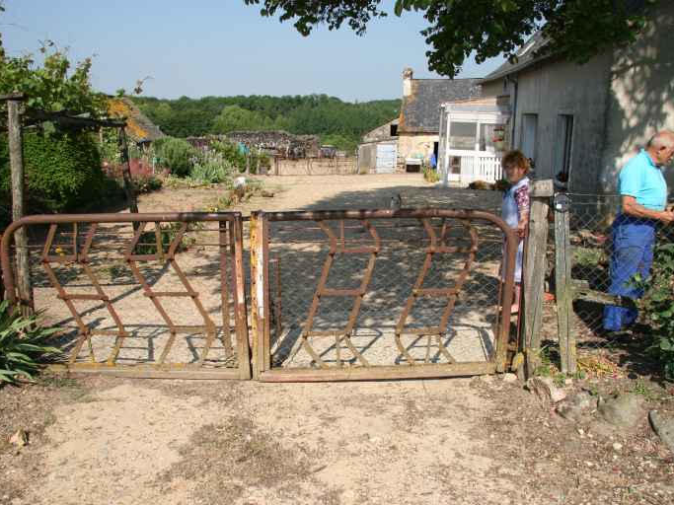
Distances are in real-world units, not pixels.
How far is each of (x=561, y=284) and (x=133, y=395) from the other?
3038 mm

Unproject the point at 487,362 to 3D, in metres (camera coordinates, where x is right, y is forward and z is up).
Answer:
(1.08, 4.26, -0.79)

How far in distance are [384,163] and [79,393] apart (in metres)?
36.1

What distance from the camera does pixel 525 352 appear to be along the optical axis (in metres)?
4.18

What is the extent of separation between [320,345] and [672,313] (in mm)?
2568

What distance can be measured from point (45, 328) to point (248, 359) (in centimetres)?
166

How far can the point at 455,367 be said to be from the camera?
4231mm

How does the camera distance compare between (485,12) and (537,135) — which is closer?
(485,12)

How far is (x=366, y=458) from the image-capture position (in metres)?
3.35

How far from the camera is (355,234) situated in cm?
984

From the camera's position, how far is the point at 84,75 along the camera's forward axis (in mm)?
7984

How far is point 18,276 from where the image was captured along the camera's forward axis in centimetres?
540

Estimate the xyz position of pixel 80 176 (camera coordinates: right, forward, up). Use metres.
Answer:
(-4.86, 11.18, 1.45)

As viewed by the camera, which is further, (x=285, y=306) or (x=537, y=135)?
(x=537, y=135)

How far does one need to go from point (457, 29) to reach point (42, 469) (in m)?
6.13

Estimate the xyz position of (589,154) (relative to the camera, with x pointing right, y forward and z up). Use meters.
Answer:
(4.26, 10.08, 1.66)

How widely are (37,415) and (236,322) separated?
1.39m

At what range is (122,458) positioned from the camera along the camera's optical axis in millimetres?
3350

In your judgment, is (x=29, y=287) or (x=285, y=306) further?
(x=285, y=306)

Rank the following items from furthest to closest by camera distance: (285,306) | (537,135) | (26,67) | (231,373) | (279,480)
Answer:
1. (537,135)
2. (26,67)
3. (285,306)
4. (231,373)
5. (279,480)

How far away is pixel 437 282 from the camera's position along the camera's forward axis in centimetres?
681

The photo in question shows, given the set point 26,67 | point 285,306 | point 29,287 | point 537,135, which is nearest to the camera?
point 29,287

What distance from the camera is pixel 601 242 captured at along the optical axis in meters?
7.47
